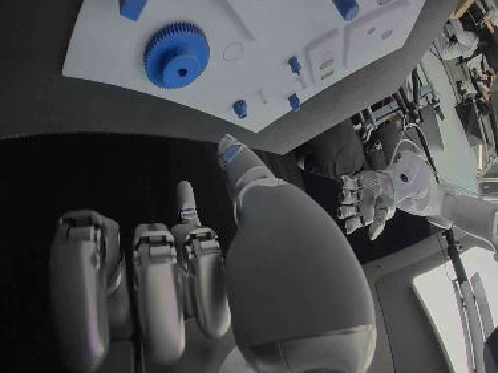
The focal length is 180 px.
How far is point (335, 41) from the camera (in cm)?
17.5
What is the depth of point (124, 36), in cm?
9.5
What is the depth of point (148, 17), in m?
0.092
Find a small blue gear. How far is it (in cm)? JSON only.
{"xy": [175, 55], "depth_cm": 11.9}
